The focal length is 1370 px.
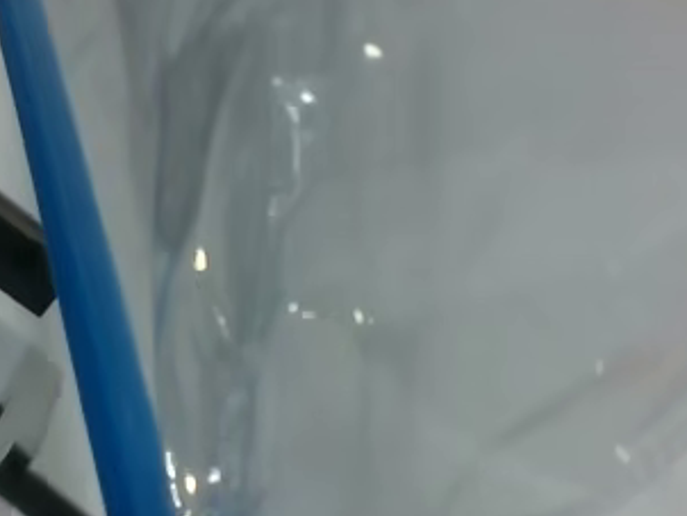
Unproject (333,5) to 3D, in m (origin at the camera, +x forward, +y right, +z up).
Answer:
(0.345, -0.003, 0.063)

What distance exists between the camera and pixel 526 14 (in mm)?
284

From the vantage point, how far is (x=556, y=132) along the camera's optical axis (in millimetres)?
279

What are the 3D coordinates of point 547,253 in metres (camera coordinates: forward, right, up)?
(0.285, 0.041, 0.001)

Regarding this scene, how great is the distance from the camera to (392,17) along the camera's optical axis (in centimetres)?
33.0

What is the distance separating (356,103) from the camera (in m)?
0.34

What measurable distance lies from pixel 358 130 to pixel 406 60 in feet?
0.08

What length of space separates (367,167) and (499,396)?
0.07m

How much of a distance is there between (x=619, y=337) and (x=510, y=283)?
0.04m

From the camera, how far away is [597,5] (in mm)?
265

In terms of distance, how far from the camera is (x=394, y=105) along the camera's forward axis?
33.1 cm

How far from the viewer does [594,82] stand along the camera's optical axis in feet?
0.88

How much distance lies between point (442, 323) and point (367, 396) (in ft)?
0.10

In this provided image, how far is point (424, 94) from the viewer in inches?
12.61

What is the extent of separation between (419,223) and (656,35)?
88 mm

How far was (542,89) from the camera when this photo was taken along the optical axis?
28.2cm

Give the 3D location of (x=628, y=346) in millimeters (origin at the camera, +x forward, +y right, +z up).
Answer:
(266, 53, -17)
